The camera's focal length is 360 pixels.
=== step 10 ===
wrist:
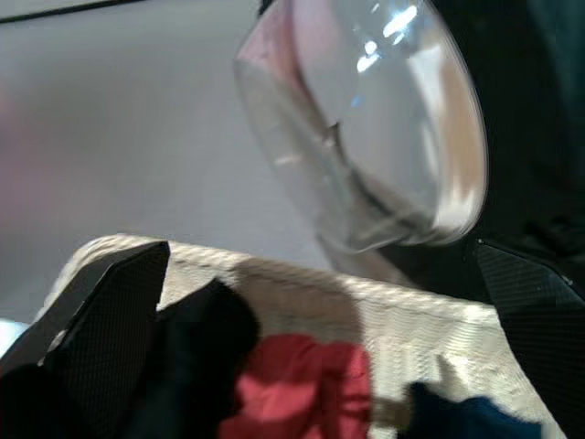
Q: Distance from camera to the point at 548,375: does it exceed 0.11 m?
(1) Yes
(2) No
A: 2
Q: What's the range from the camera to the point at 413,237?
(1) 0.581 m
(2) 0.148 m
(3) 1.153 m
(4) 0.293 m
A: 4
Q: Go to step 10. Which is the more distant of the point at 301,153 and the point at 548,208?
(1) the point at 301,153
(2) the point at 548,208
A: 1
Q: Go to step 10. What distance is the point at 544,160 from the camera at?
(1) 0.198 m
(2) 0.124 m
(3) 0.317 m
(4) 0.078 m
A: 1
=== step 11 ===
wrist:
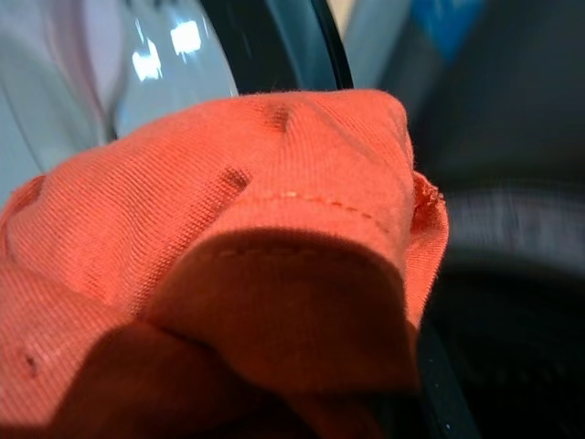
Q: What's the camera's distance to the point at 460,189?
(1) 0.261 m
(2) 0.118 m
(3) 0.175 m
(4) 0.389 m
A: 3
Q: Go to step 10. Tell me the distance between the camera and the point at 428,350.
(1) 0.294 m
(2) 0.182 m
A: 1
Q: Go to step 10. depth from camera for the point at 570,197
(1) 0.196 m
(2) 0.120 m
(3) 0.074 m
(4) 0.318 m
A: 1
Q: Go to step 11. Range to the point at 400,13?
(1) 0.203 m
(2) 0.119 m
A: 1
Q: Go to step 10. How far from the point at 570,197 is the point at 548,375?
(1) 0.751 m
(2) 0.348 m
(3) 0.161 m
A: 3
